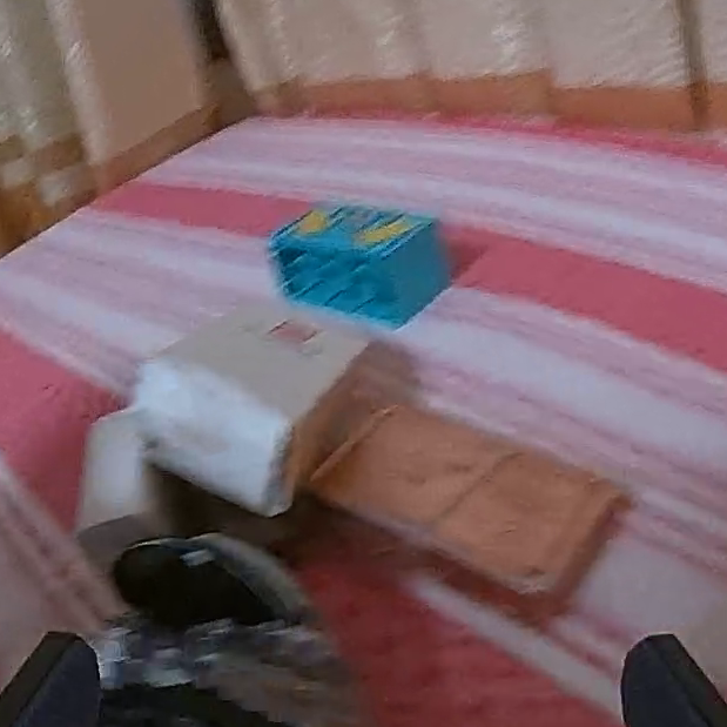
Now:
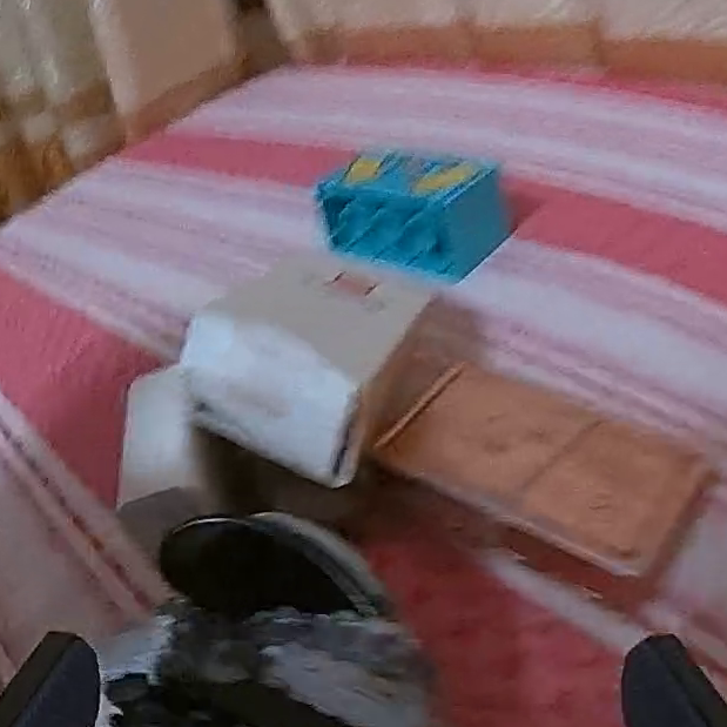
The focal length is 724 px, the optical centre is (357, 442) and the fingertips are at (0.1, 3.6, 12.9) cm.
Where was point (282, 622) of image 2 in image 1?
[220, 632]
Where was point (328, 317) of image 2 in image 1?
[266, 361]
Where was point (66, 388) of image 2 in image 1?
[36, 426]
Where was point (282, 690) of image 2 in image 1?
[214, 690]
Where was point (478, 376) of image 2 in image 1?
[409, 414]
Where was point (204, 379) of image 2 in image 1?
[155, 419]
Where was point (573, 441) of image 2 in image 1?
[490, 471]
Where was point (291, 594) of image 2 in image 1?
[229, 608]
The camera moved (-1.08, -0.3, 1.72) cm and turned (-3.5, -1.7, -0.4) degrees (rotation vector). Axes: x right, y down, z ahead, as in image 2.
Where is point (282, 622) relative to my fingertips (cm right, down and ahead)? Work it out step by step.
Match in image 1: (220, 632)
Lens distortion: too large to triangulate
Depth by eye: about 13.1 cm
Right of the camera = (x - centre x) * depth / focal length = (282 - 357) * 13.1 / 724 = -1.4 cm
Down from the camera = (y - centre y) * depth / focal length = (622 - 442) * 13.1 / 724 = 3.3 cm
Offset = (right, down, depth) - fingertips = (-1.4, 3.3, 13.1) - (0.1, 3.6, 12.9) = (-1.5, -0.3, 0.2) cm
Would the fingertips close on that exact spot? yes
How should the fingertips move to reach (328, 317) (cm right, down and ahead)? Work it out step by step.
Match in image 1: (266, 361)
Lens distortion: small
Corrected for the turn = (266, 361) rotated by (3.5, 1.7, 0.4) degrees = (288, 316)
Disparity in x = 288 - 328 = -40 px
Pixels from centre = 288 - 357 = -69 px
Depth = (focal length * move right - pixels from centre * move ahead) / disparity = (724 * (-1.08) - (-69) * 1.72) / (-40) = (-781.92 - (-118.68)) / (-40) = -663.24 / (-40) = 16.6 cm
Right of the camera = (x - centre x) * depth / focal length = (328 - 357) * 16.6 / 724 = -0.7 cm
Down from the camera = (y - centre y) * depth / focal length = (317 - 442) * 16.6 / 724 = -2.9 cm
Offset = (right, down, depth) - fingertips = (-0.7, -2.9, 16.6) - (0.1, 3.6, 12.9) = (-0.8, -6.5, 3.7) cm
Would the fingertips close on that exact spot? no
